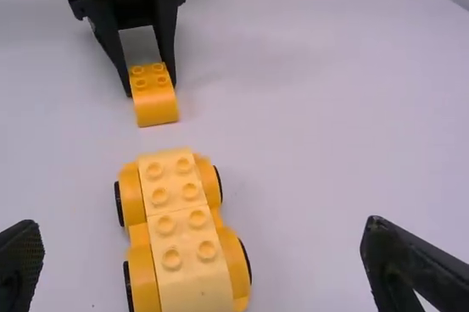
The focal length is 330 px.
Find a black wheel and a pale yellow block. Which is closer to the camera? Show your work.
Black wheel: at (117, 186), depth ≈ 19.4 cm
Pale yellow block: at (191, 267), depth ≈ 14.9 cm
Compare the depths: 14.9 < 19.4
Closer: pale yellow block
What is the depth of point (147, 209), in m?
0.17
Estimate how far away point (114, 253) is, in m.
0.19
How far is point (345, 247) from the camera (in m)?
0.20
